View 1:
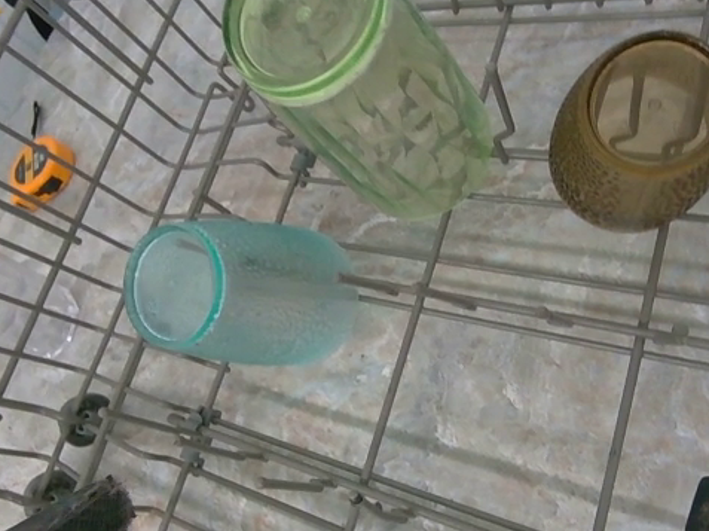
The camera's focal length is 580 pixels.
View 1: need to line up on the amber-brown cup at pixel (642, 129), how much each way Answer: 8.1 centimeters to the right, then 3.8 centimeters up
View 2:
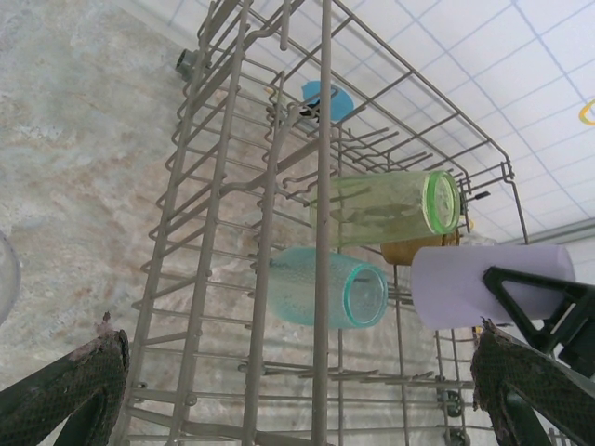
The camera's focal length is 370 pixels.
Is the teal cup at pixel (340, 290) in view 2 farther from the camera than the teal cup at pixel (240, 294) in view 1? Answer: yes
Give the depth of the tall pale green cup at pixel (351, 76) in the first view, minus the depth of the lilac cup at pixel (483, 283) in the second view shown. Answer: -13.1 centimeters
